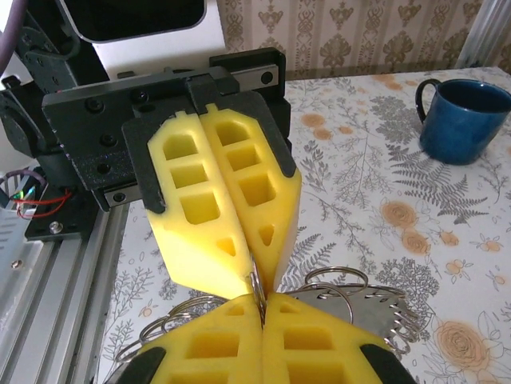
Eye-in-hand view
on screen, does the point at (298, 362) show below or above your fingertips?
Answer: below
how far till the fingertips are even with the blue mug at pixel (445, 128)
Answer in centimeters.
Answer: 32.5
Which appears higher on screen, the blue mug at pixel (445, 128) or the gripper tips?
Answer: the blue mug at pixel (445, 128)
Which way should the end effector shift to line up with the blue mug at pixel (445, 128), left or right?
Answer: right
